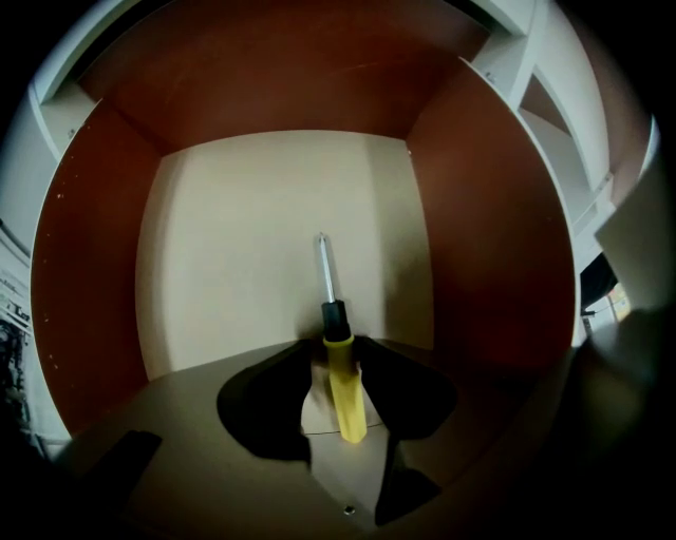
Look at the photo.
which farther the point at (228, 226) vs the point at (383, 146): The point at (383, 146).
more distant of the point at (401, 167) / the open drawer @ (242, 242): The point at (401, 167).
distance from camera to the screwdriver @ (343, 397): 4 inches.
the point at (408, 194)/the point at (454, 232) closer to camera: The point at (454, 232).
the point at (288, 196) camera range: 4 inches.
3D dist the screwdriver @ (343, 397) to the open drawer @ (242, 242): 5 inches.
